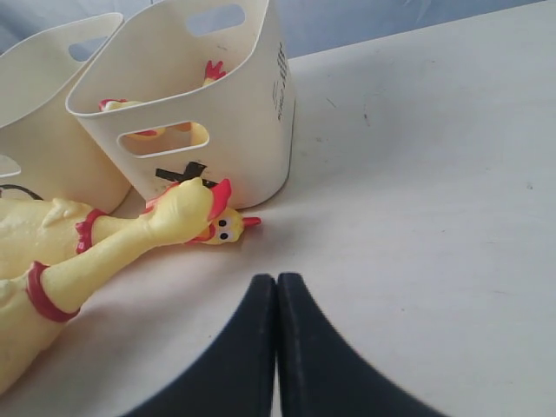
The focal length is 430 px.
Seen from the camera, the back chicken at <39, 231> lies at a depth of 15.5 inches.
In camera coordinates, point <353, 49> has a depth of 23.4 inches.
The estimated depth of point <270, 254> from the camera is 14.7 inches.
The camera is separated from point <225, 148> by 14.2 inches.
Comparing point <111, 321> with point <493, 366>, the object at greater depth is point <111, 321>.
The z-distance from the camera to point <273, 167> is 15.9 inches.
